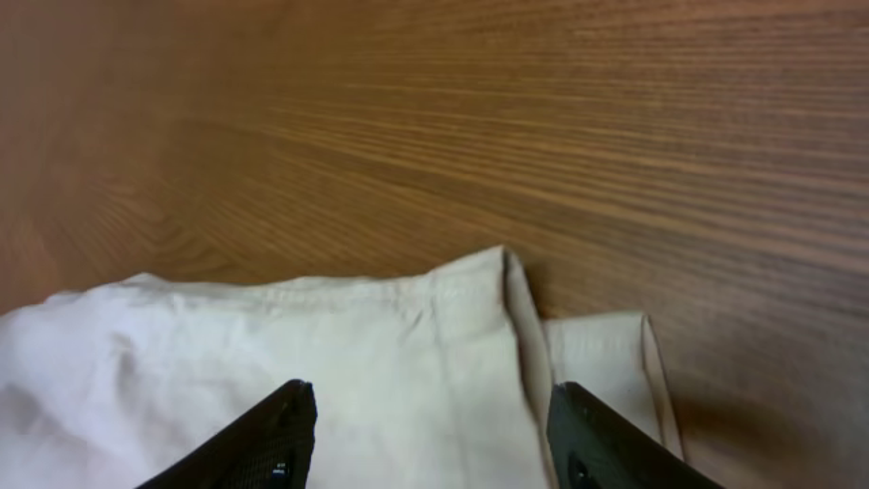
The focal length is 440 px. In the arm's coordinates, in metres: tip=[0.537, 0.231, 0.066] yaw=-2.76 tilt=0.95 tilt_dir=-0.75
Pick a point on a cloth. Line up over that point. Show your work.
Cloth: pixel (375, 340)
Spot straight below the gripper: (534, 413)
Offset right in the picture ≈ -0.063 m
Offset up in the picture ≈ 0.030 m
Picture right, in the arm's axes = (cos(yaw), sin(yaw)) = (cos(-2.76), sin(-2.76)) = (-0.928, -0.372)
Picture up, in the arm's axes = (-sin(yaw), cos(yaw)) = (0.372, -0.928)
Move = offset right * picture right + offset up * picture up = -0.063 * (-0.928, -0.372) + 0.030 * (0.372, -0.928) = (0.070, -0.004) m
New position = tip + move = (0.537, 0.231) + (0.070, -0.004) = (0.607, 0.227) m
Distance to move = sqrt(0.070^2 + (-0.004)^2) = 0.070 m
Lined up before the move (within 0.02 m)? 0.070 >= 0.02, so no
